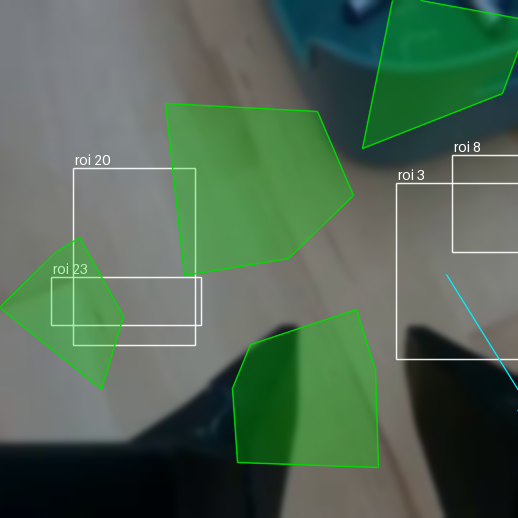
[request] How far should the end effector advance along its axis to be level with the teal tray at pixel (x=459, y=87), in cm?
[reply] 6 cm
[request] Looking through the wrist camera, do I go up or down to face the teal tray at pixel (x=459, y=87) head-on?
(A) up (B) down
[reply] (A)
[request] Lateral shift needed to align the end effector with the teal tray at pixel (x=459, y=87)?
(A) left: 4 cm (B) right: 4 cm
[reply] (B)
